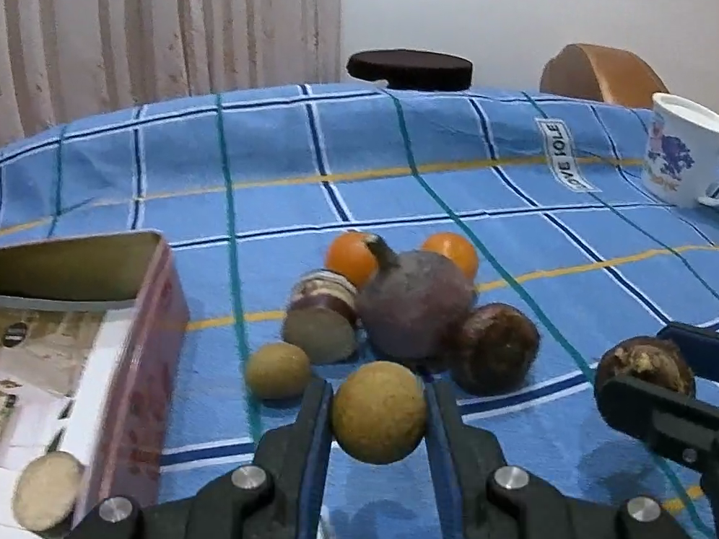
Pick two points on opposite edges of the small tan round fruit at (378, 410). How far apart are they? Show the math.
True size ≈ 2.7 cm
Edge pixels: (378, 361), (378, 464)
Size in the image = 464 − 361 = 103 px
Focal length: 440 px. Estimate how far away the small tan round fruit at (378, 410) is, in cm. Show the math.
Depth = focal length × true size ÷ size in the image = 440 × 2.7 ÷ 103 = 11.5 cm
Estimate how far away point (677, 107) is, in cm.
35.3
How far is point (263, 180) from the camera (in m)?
0.352
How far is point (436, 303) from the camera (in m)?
0.182
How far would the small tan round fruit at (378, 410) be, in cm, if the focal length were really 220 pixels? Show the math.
Depth = focal length × true size ÷ size in the image = 220 × 2.7 ÷ 103 = 5.8 cm
